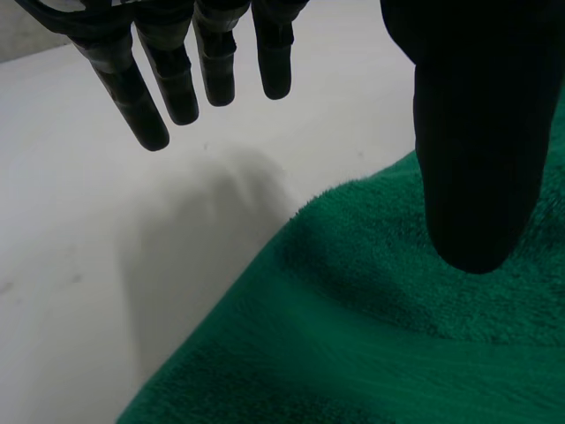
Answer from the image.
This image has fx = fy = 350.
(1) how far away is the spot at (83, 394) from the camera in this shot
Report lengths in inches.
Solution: 8.2
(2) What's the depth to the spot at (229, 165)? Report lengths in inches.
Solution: 12.3
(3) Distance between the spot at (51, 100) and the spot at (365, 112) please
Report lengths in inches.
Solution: 15.0
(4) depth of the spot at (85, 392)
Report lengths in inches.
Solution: 8.2
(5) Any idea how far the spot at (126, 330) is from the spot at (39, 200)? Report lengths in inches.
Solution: 6.6
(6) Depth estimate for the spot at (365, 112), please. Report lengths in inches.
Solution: 13.4
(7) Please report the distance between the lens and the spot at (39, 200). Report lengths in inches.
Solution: 12.2
